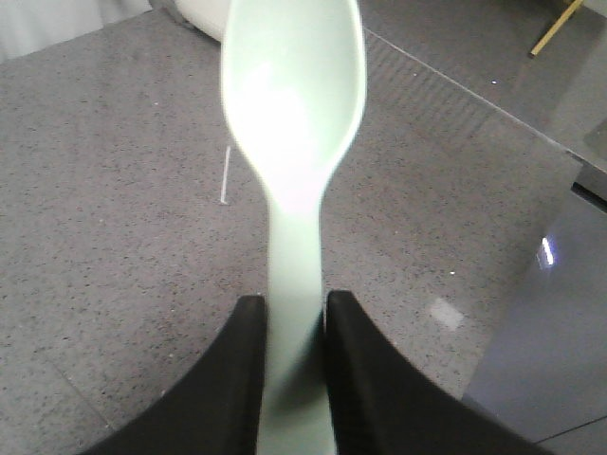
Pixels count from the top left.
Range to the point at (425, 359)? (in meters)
The point at (425, 359) sits about 0.449 m away.
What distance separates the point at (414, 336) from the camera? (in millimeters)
Depth: 462 mm.
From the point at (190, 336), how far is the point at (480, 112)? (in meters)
About 0.566 m, straight-line.
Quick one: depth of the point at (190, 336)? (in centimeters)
41.1 cm, roughly.
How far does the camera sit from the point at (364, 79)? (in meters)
About 0.136 m from the camera.
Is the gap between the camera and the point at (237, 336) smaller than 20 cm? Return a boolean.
true
